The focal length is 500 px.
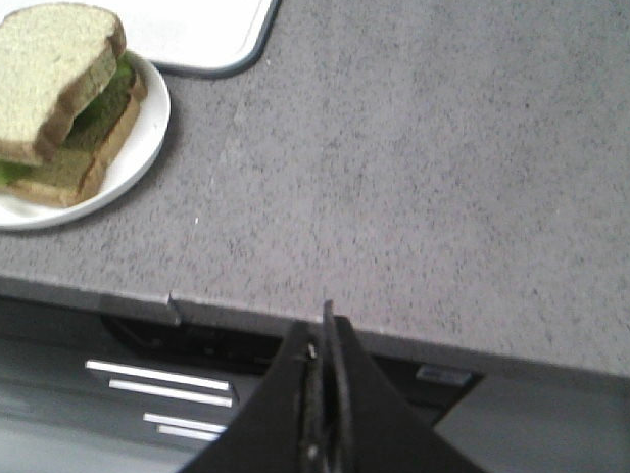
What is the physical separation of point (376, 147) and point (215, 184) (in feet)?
0.415

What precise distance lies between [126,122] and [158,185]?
0.193 feet

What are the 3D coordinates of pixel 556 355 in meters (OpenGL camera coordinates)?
(0.143, -0.070, -0.304)

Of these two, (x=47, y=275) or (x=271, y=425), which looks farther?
(x=47, y=275)

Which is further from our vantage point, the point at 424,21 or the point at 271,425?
the point at 424,21

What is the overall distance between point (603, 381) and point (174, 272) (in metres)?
0.272

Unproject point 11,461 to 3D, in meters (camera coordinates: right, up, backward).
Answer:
(-0.596, -0.441, -1.003)

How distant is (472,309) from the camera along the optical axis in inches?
12.56

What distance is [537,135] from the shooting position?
0.400m

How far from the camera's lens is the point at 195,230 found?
1.134 ft

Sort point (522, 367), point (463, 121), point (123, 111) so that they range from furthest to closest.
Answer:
point (463, 121) → point (123, 111) → point (522, 367)

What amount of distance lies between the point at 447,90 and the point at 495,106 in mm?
42

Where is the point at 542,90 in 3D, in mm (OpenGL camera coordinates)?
(194, 124, -429)

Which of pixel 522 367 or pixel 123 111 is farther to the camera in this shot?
pixel 123 111

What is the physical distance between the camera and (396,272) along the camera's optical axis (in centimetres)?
33.2

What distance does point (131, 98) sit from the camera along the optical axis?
1.253 ft

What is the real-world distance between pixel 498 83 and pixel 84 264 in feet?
1.174

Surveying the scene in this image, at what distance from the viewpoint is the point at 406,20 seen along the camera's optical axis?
1.564 feet

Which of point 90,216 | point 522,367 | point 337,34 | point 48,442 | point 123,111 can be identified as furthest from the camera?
point 48,442

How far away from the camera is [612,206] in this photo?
36.4 centimetres

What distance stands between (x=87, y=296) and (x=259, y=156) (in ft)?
0.508

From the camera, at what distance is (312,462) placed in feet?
0.261

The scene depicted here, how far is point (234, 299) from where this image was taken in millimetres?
318
